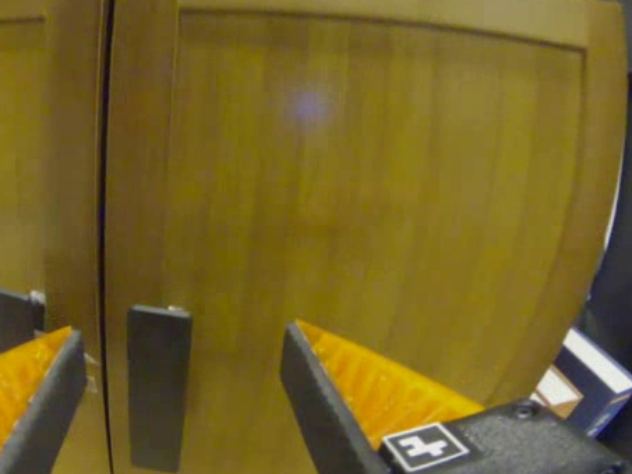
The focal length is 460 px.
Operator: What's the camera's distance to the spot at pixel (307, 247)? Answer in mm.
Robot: The spot at pixel (307, 247) sits about 210 millimeters away.
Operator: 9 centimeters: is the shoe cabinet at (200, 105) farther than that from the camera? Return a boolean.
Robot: True
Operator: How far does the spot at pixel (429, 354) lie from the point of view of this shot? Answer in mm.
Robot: About 241 millimeters.
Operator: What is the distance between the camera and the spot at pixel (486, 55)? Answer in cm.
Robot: Somewhere near 18 centimeters.
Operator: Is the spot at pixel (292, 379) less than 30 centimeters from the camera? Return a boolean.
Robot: True
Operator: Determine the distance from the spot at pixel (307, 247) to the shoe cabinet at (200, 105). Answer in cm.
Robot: Roughly 9 centimeters.
